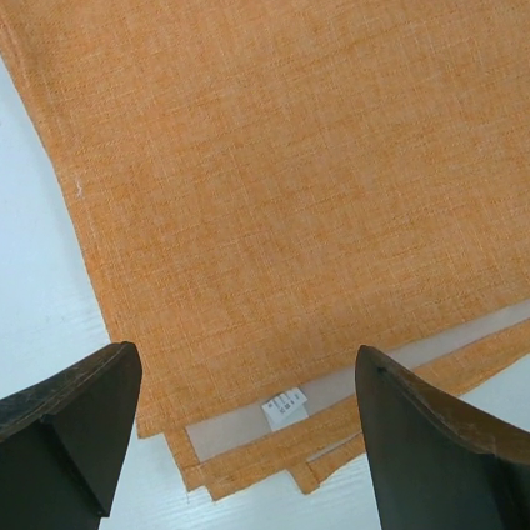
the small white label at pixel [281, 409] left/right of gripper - Right.
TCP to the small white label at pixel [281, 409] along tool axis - 6 cm.
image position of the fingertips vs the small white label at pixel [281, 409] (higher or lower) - Higher.
